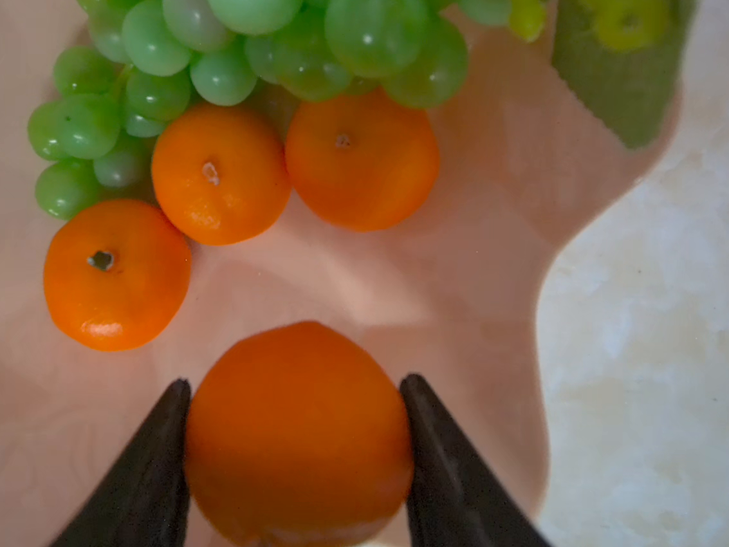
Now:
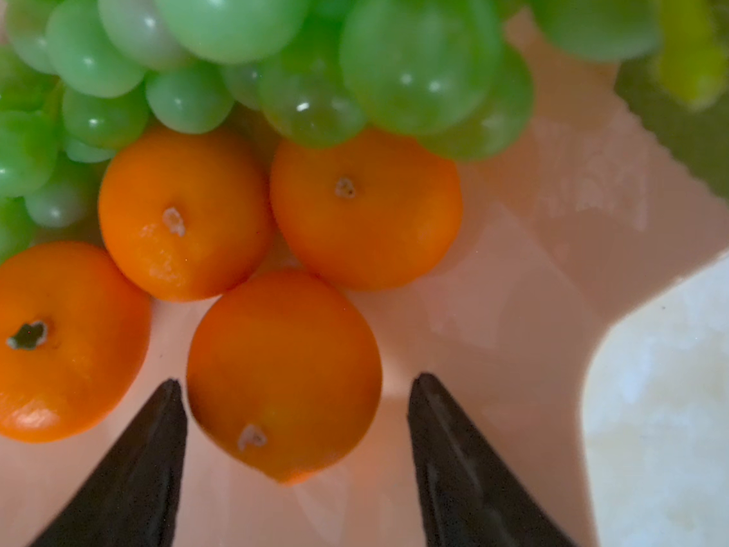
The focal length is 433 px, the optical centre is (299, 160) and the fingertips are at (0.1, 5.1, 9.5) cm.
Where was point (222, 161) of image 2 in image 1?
[248, 129]
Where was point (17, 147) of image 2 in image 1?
[92, 119]
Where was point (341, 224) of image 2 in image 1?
[341, 171]
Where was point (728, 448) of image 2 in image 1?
[709, 405]
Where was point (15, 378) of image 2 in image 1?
[90, 293]
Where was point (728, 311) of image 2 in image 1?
[701, 275]
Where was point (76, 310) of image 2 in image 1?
[135, 246]
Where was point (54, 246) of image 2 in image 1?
[116, 201]
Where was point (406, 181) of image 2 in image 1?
[389, 133]
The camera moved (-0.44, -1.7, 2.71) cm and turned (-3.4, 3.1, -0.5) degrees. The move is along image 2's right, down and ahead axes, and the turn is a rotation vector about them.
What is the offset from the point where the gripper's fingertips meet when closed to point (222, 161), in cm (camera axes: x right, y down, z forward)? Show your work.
In image 1: (248, 129)
Lens distortion: small
Without the rotation = (248, 129) rotated by (3.4, -3.1, 0.5) degrees = (224, 102)
Parallax in y = 102 - 161 = -59 px
Pixels from centre = 102 - 160 = -58 px
Depth = (focal length · move down - pixels from centre · move ahead) / parallax = (433 · (-1.7) - (-58) · 2.71) / (-59) = (-736.1 - (-157.18)) / (-59) = -578.92 / (-59) = 9.8 cm
Right of the camera = (x - centre x) · depth / focal length = (222 - 299) · 9.8 / 433 = -1.7 cm
Down from the camera = (y - centre y) · depth / focal length = (161 - 160) · 9.8 / 433 = 0.0 cm
Offset = (right, down, depth) - fingertips = (-1.7, 0.0, 9.8) - (0.1, 5.1, 9.5) = (-1.8, -5.1, 0.3) cm
Is that point where the fingertips would close? no
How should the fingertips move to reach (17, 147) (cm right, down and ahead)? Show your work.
In image 1: (92, 119)
Lens distortion: small
Without the rotation = (92, 119) rotated by (3.4, -3.1, 0.5) degrees = (61, 89)
Parallax in y = 89 - 147 = -58 px
Pixels from centre = 89 - 160 = -71 px
Depth = (focal length · move down - pixels from centre · move ahead) / parallax = (433 · (-1.7) - (-71) · 2.71) / (-58) = (-736.1 - (-192.41)) / (-58) = -543.69 / (-58) = 9.4 cm
Right of the camera = (x - centre x) · depth / focal length = (17 - 299) · 9.4 / 433 = -6.1 cm
Down from the camera = (y - centre y) · depth / focal length = (147 - 160) · 9.4 / 433 = -0.3 cm
Offset = (right, down, depth) - fingertips = (-6.1, -0.3, 9.4) - (0.1, 5.1, 9.5) = (-6.2, -5.4, -0.1) cm
Is that point where the fingertips would close? no
